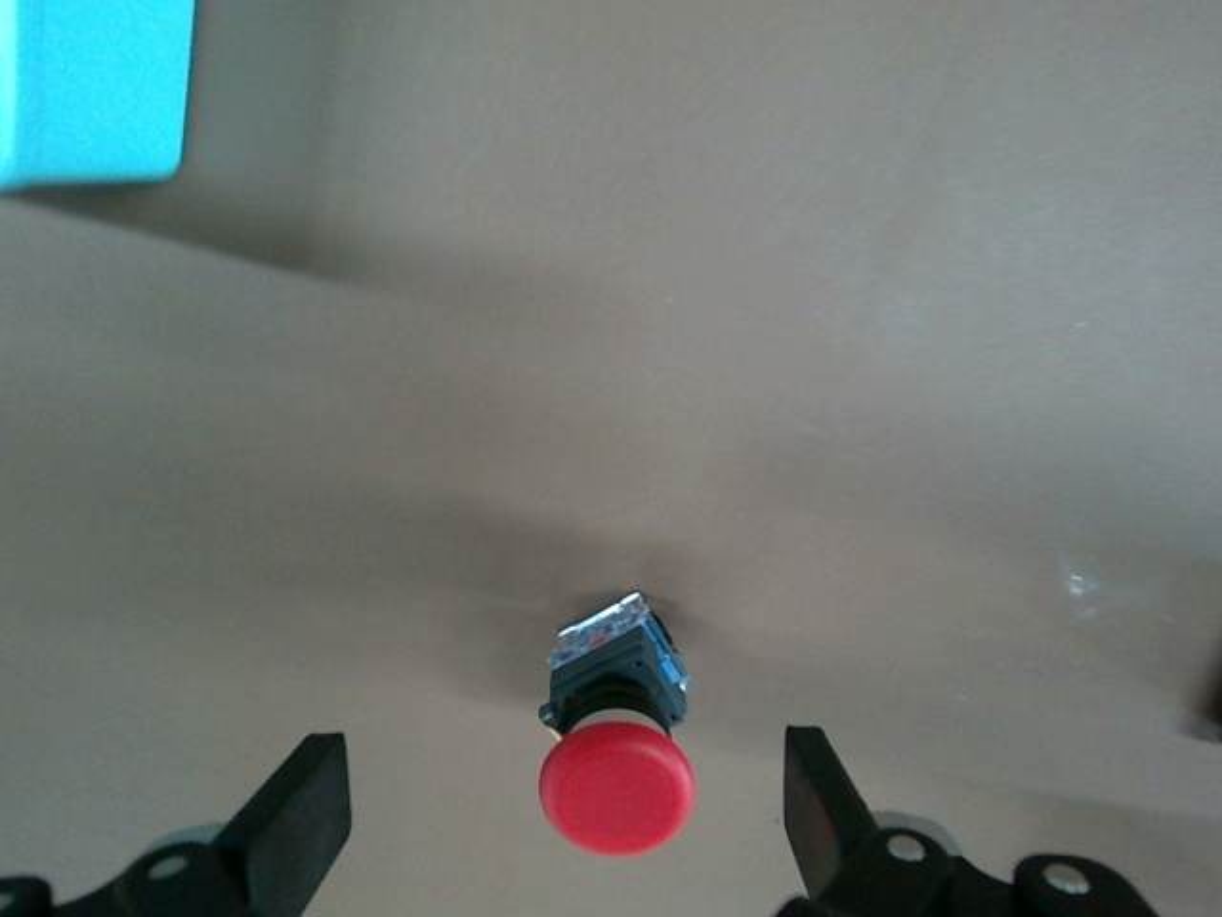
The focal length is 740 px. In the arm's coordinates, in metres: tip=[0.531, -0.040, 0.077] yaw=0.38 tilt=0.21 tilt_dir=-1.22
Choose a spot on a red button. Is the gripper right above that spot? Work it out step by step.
Red button: at (617, 784)
Going straight down, the gripper lands at: (587, 574)
Error right in the image: about 0.009 m
Error up in the image: about -0.022 m
Image right, in the arm's axes = (cos(yaw), sin(yaw)) = (cos(0.38), sin(0.38)) = (0.929, 0.371)
Image up, in the arm's axes = (-sin(yaw), cos(yaw)) = (-0.371, 0.929)
Move = error right * image right + error up * image up = 0.009 * (0.929, 0.371) + (-0.022) * (-0.371, 0.929) = (0.017, -0.017) m
Goal = tip + move = (0.531, -0.040) + (0.017, -0.017) = (0.548, -0.057) m
Length of the move = sqrt(0.017^2 + (-0.017)^2) = 0.024 m
Lined up (within 0.02 m)? 0.024 >= 0.02, so no
